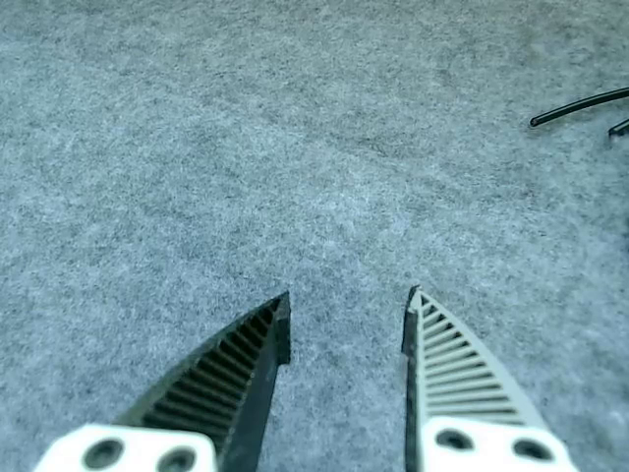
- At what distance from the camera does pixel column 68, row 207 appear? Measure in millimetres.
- Around 210 mm.
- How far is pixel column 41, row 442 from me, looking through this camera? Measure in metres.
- Pixel column 41, row 442 sits about 0.161 m away.
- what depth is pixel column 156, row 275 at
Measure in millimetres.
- About 186 mm from the camera.
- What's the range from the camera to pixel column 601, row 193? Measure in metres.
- About 0.175 m from the camera.
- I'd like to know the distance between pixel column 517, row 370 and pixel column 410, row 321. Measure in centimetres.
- Straight line: 5.7 cm.
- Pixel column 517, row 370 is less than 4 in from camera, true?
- No
